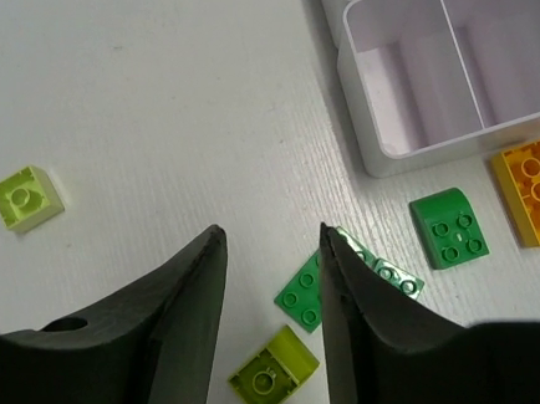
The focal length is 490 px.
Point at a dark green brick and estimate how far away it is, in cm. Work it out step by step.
Position in the image: (449, 228)
Endpoints: (434, 192), (461, 263)
Apparent size = sqrt((461 - 434)^2 + (263 - 192)^2) = 76 px
Physical size ≈ 4.8 cm
Depth = focal length * physical size / apparent size = 490 * 4.8 / 76 = 30.9 cm
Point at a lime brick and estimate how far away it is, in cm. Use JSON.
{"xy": [273, 374], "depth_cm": 28.8}
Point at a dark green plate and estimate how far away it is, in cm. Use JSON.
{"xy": [302, 296], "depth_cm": 30.8}
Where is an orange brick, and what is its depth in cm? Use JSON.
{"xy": [536, 193], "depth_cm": 31.7}
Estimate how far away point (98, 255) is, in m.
0.33
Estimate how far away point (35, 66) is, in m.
0.35
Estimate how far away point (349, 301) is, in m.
0.09
